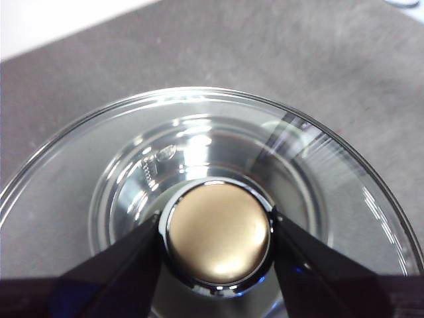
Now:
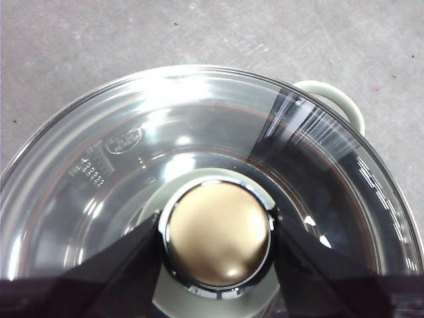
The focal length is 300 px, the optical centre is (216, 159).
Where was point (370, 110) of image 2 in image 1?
hidden
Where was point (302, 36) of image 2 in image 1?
[285, 95]
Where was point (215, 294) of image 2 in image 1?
moved
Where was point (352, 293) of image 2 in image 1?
on the gripper
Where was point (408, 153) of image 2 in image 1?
hidden
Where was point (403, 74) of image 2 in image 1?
[359, 120]
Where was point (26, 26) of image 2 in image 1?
[97, 88]
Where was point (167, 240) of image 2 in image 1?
moved
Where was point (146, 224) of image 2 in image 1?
on the gripper
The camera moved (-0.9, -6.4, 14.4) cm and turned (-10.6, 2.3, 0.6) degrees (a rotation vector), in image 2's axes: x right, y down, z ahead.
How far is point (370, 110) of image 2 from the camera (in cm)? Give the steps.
Same point in image 1: hidden, so can't triangulate
Depth ≈ 38.4 cm
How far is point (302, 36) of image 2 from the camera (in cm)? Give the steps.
Same point in image 1: (285, 95)
Lens distortion: small
Without the rotation = (285, 95) rotated by (10.6, -2.3, -0.6) degrees = (275, 34)
Parallax in x = 275 - 302 = -27 px
Pixels from centre = 275 - 216 = 59 px
Depth = (focal length · move right - pixels from centre · move ahead) / parallax = (300 · (-0.9) - 59 · 14.4) / (-27) = (-270 - 849.6) / (-27) = -1119.6 / (-27) = 41.5 cm
